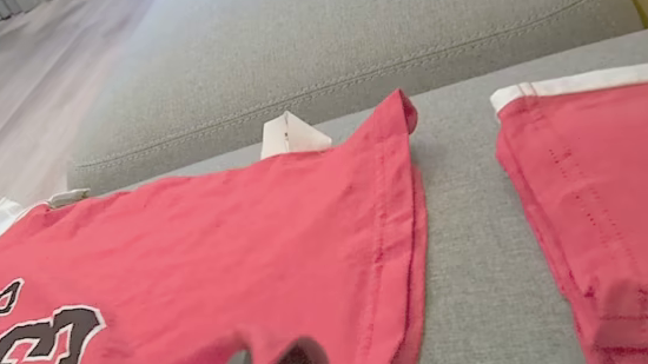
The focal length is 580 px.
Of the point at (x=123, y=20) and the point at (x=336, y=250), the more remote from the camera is the point at (x=123, y=20).
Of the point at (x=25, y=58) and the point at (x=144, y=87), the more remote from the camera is the point at (x=25, y=58).
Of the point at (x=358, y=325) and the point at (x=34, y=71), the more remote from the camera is the point at (x=34, y=71).
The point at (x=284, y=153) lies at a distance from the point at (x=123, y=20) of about 96 inches.
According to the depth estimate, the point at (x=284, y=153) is 14 inches from the camera.
